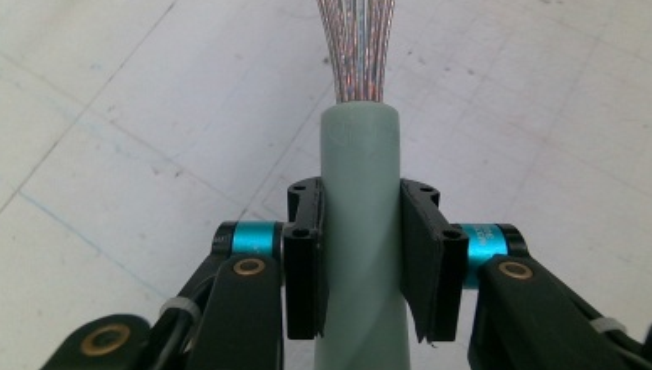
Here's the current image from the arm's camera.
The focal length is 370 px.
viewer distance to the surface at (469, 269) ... 7.6 cm
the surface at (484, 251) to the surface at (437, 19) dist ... 20.3 cm
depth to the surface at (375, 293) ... 8.8 cm
